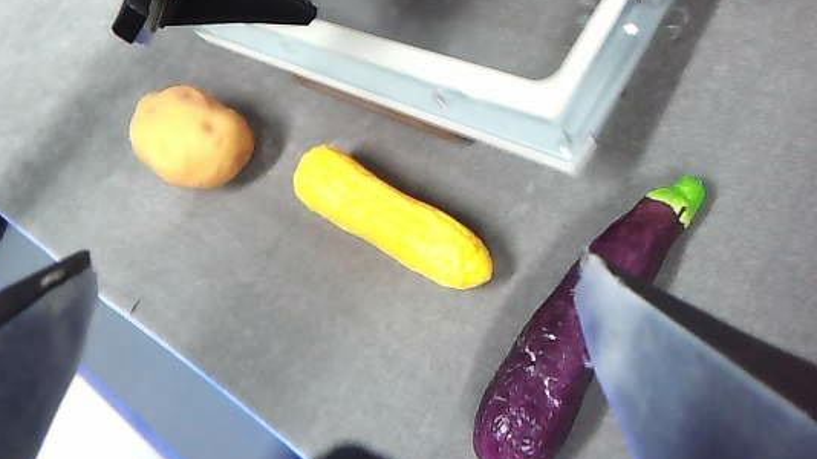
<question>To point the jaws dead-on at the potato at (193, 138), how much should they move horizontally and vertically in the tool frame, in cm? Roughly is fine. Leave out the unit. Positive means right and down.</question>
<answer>[-9, 9]</answer>
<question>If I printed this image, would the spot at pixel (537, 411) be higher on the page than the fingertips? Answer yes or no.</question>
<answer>no</answer>
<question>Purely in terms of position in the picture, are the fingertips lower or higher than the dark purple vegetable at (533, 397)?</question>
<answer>higher</answer>
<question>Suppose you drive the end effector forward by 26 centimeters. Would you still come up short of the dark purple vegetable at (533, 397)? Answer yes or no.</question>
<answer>no</answer>
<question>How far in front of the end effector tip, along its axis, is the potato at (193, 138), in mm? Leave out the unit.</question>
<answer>288</answer>
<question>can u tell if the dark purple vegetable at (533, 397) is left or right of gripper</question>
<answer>right</answer>
